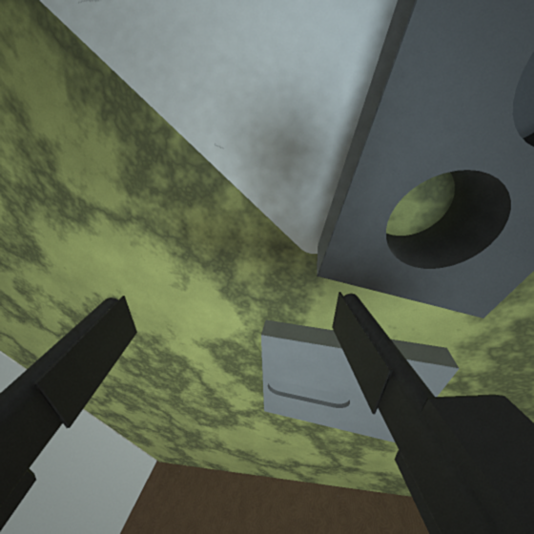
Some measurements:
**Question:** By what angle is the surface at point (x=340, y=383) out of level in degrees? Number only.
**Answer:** 0

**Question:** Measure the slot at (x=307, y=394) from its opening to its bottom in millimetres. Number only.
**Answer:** 4

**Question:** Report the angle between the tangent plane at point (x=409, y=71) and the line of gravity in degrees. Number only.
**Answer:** 90

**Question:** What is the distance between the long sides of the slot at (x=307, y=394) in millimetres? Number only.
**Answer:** 28

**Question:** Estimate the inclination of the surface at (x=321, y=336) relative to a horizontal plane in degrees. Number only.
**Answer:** 90

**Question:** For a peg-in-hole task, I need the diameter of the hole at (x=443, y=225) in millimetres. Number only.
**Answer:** 44

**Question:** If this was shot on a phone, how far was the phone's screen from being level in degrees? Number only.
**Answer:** 34

